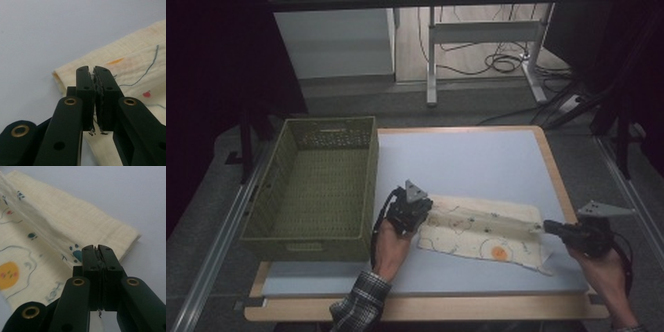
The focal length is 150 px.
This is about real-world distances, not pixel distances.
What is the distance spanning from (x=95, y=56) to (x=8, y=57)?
0.118 m

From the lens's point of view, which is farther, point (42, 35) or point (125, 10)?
point (125, 10)

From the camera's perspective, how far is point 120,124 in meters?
0.075

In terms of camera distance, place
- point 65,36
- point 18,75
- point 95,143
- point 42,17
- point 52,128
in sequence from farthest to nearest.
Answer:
1. point 42,17
2. point 65,36
3. point 18,75
4. point 95,143
5. point 52,128

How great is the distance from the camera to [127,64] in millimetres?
170

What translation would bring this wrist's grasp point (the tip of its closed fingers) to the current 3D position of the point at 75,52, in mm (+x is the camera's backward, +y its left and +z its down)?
(-98, 20, -45)

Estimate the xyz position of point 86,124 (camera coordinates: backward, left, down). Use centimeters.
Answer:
(-8.5, -0.2, 2.4)

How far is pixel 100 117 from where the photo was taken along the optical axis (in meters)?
0.090

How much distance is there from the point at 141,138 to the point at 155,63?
0.140 meters

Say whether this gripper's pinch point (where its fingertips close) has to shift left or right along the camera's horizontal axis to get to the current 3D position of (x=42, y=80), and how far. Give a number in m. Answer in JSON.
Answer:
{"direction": "left", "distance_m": 0.058}

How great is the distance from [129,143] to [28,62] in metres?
0.171

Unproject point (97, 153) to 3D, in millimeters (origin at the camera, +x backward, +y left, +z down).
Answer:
(-137, -13, 64)

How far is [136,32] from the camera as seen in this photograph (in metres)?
0.219

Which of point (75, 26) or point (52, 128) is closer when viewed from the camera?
point (52, 128)

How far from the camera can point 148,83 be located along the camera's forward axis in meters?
0.167

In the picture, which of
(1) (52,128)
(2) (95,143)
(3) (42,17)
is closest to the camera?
(1) (52,128)

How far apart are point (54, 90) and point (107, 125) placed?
0.104 meters

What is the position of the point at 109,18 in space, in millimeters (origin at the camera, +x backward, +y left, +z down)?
(-252, -45, -108)

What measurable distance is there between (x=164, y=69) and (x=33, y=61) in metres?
0.163

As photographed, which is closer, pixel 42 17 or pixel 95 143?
pixel 95 143

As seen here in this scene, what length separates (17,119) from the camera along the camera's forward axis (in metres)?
0.156

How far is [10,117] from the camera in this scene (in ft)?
0.515

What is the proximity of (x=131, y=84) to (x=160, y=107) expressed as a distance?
0.040m

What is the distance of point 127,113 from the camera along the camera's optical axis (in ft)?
0.222

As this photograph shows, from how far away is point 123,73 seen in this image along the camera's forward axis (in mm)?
163

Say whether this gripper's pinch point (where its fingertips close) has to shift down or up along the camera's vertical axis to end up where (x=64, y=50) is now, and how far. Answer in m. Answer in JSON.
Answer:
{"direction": "up", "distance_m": 0.048}

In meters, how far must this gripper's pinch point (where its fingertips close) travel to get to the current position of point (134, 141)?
0.058
